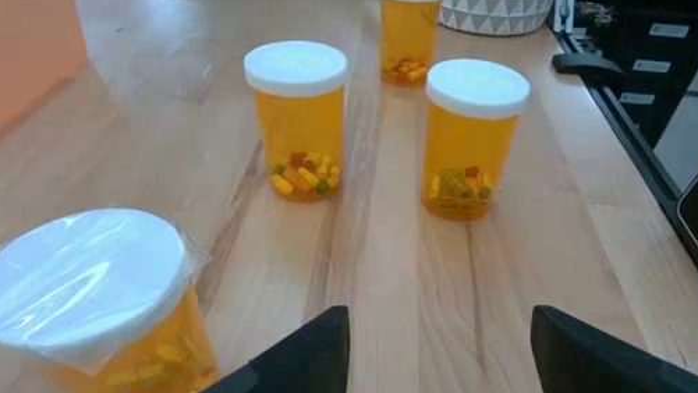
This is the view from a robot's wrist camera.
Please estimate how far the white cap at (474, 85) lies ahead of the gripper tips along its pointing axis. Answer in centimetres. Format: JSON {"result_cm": 10.8}
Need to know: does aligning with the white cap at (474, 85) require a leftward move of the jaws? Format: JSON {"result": false}
